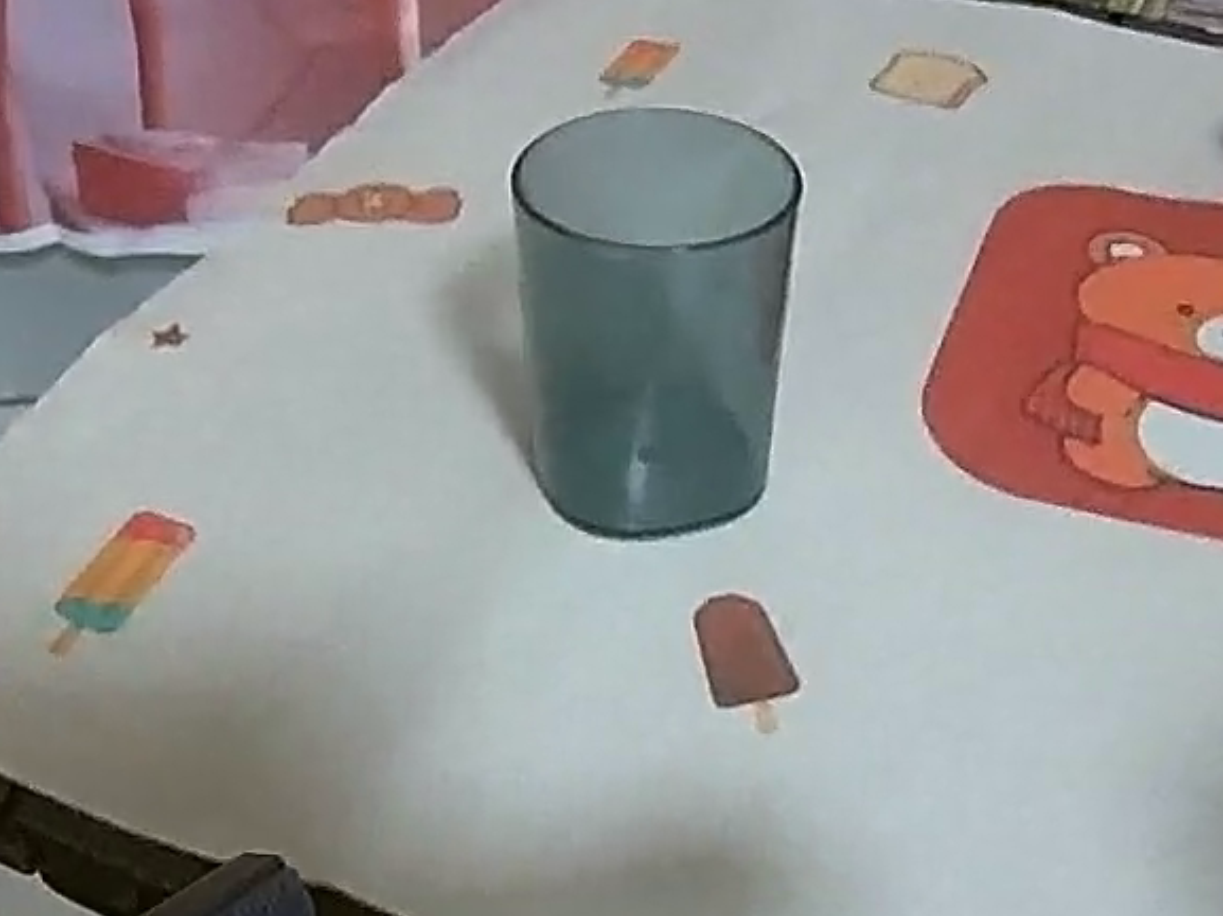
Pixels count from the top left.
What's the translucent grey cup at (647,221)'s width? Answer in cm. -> Looks like 6.1 centimeters.
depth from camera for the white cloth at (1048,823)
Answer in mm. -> The depth is 343 millimeters.
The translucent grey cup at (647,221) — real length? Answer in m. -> It's 0.107 meters long.
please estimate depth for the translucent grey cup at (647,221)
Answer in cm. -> Approximately 37.0 centimeters.
